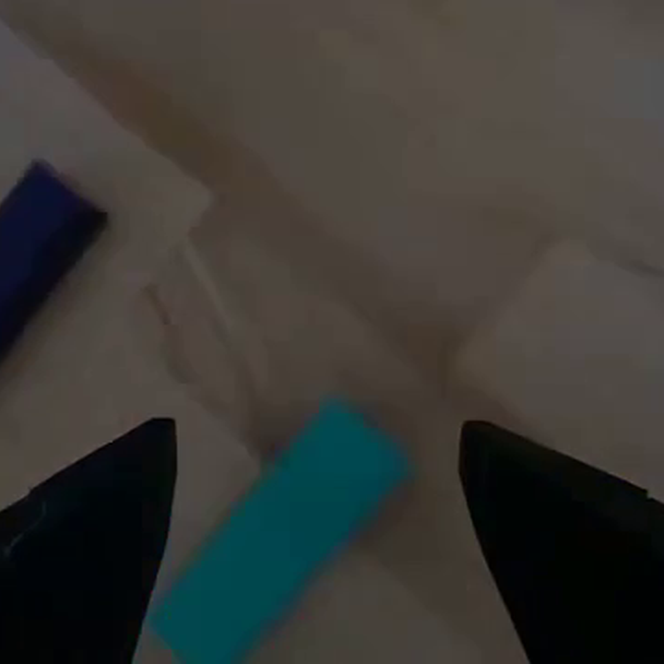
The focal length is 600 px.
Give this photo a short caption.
Teal block between dark gripper fingers
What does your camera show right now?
In dim light, a teal rectangular block lies on a beige, creased-looking surface between your two dark gripper fingers, with a dark blue object partly in view at the left edge.
distance from fingertips to the cyan block at pixel column 290, row 517, in mm? Format: JSON
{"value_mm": 46}
